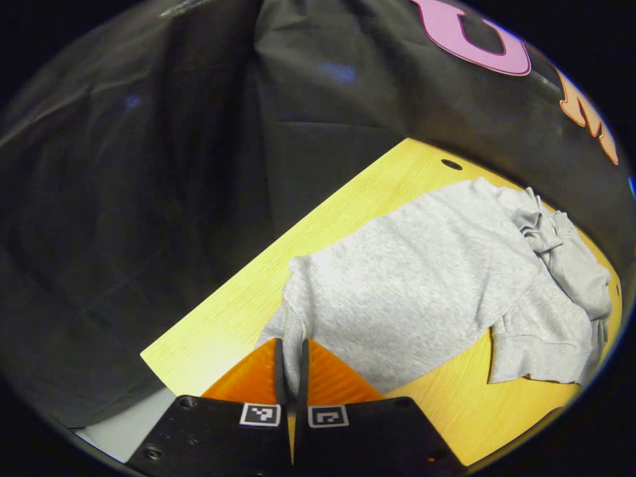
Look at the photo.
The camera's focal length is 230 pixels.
For the log: distance between the sleeve near (296, 319) and the grey sweatshirt near (426, 273)? (in centimeters) Leave out the unit.
12.2
What distance is the grey sweatshirt near (426, 273) from the camera at? (in centimeters) Leave out the unit.
18.6
How far does the sleeve near (296, 319) lie from the point of view of this shot? (in centimeters) Leave out the unit.
14.1
